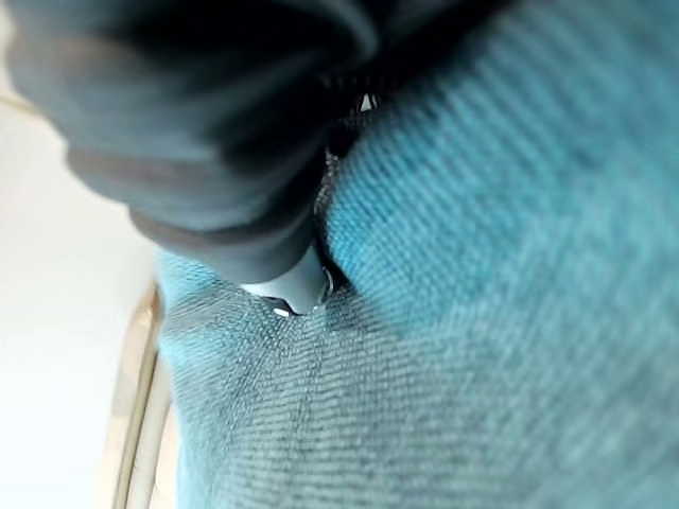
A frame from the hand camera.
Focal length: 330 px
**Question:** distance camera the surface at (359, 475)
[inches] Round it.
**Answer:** ~4 in.

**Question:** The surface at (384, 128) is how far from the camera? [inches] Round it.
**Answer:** ~4 in.

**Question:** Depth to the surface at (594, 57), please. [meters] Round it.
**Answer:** ~0.06 m.

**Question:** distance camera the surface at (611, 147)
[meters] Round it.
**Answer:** ~0.06 m.

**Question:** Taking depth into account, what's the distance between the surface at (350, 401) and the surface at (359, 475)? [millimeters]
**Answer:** ~21 mm.

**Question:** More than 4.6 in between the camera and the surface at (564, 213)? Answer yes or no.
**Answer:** No.

